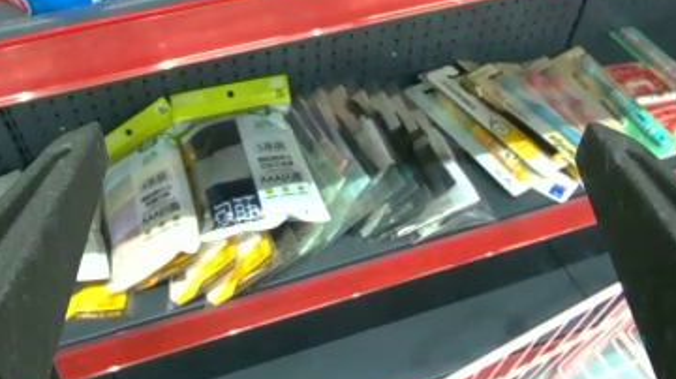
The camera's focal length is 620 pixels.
Prompt: What's farther from the viewpoint: the spot at pixel [577, 77] or the spot at pixel [207, 212]?
1) the spot at pixel [577, 77]
2) the spot at pixel [207, 212]
Response: 1

Prompt: I need to know if the spot at pixel [496, 70] is closer than 1700 mm to the camera.
1) No
2) Yes
Response: 2

Prompt: What's the distance from my viewpoint to the spot at pixel [421, 74]?
1) 2077 mm
2) 923 mm
3) 1384 mm
Response: 2

Prompt: What's the distance to the spot at pixel [474, 333] from the camera position?
1) 2299 mm
2) 242 mm
3) 1085 mm
4) 512 mm
Response: 3

Prompt: Order the spot at pixel [569, 276] and the spot at pixel [132, 344] by distance to the camera: which is closest?
1) the spot at pixel [569, 276]
2) the spot at pixel [132, 344]
Response: 2

Prompt: what's the real distance the spot at pixel [577, 77] to the spot at pixel [132, 344]
1) 707 mm
2) 1290 mm
Response: 1

